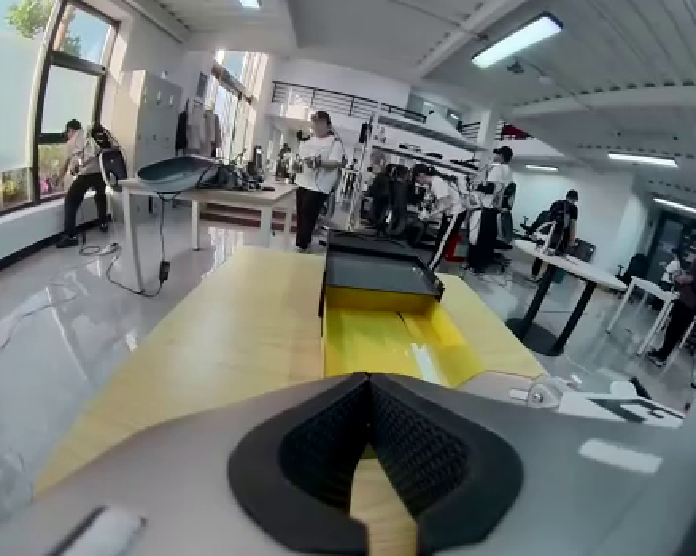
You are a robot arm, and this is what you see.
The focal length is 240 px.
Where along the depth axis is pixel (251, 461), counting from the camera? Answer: 5 centimeters
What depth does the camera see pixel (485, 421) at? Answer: 7 centimeters
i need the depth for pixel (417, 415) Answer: 8 centimeters
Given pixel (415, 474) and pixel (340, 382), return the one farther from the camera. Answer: pixel (340, 382)
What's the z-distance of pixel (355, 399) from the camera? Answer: 10 centimeters
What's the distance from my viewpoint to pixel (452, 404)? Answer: 8 centimeters
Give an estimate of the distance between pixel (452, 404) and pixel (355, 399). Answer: 4 centimeters
